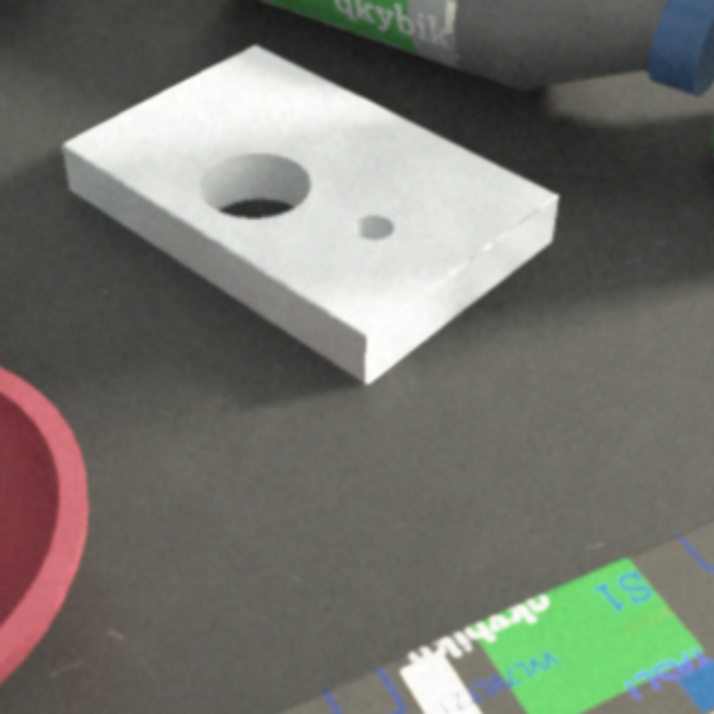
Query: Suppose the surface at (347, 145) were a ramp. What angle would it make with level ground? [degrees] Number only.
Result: 0
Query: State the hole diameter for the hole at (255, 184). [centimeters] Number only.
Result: 3
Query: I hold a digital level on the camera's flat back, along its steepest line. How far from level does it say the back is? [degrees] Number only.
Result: 46
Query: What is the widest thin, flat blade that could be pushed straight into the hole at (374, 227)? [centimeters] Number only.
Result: 1
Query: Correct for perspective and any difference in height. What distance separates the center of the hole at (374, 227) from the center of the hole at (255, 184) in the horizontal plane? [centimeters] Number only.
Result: 3
